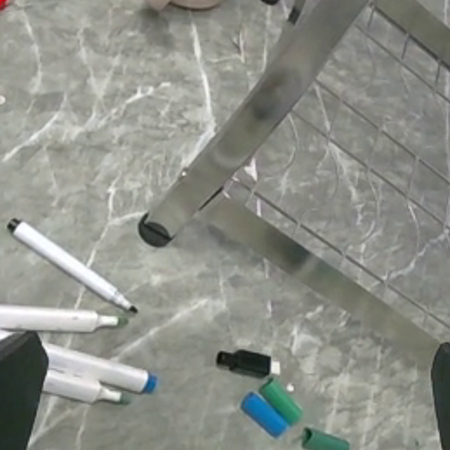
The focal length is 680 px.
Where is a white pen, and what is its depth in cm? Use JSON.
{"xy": [28, 235], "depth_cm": 38.4}
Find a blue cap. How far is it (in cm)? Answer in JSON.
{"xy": [256, 407], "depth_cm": 41.8}
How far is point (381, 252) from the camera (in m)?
0.534
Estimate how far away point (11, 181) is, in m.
0.399
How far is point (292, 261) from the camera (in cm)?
40.4
